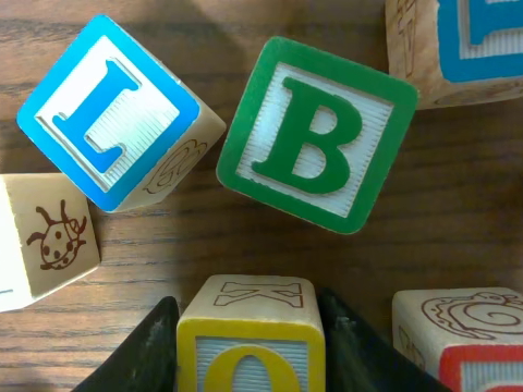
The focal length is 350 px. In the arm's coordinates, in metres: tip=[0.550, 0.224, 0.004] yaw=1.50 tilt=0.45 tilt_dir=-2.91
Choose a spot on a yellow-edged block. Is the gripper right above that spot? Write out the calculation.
Yellow-edged block: pixel (252, 343)
Going straight down, the gripper lands at: (236, 324)
Gap right in the picture ≈ 0.007 m
Gap up in the picture ≈ 0.005 m (as if seen from straight overhead; perspective puts the point's pixel below the landing spot)
Picture right, in the arm's axes = (cos(yaw), sin(yaw)) = (cos(1.50), sin(1.50)) = (0.071, 0.997)
Picture up, in the arm's axes = (-sin(yaw), cos(yaw)) = (-0.997, 0.071)
Move = gap right × picture right + gap up × picture up = 0.007 × (0.071, 0.997) + 0.005 × (-0.997, 0.071) = (-0.004, 0.007) m
Target = tip + move = (0.550, 0.224) + (-0.004, 0.007) = (0.546, 0.231) m
Length of the move = √((-0.004)² + 0.007²) = 0.008 m
Lined up (within 0.02 m)? 0.008 < 0.02, so yes
